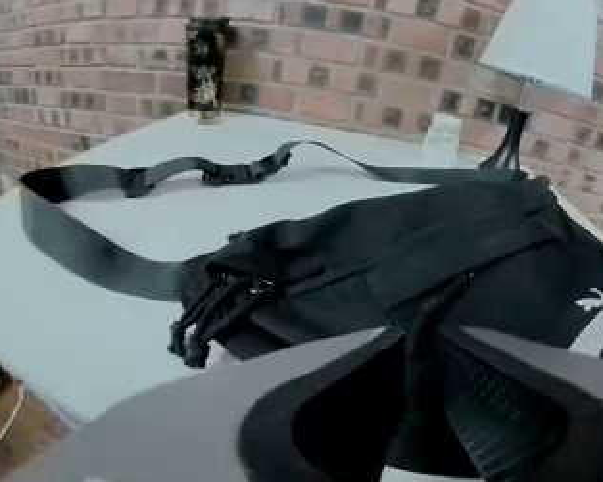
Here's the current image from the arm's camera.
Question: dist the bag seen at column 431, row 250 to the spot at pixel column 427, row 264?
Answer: Approx. 1.3 cm

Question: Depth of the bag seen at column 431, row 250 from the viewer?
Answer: Approx. 18.8 cm

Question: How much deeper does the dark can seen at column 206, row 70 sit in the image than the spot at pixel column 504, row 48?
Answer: Approx. 23.4 cm

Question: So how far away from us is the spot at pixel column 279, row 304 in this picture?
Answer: Approx. 18.8 cm

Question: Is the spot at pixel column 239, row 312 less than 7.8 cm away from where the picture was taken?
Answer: No

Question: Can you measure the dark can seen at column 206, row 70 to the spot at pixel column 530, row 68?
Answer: Approx. 59.3 cm

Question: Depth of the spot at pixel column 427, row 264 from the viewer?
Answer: Approx. 18.0 cm

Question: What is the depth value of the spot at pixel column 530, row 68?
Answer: Approx. 28.1 cm

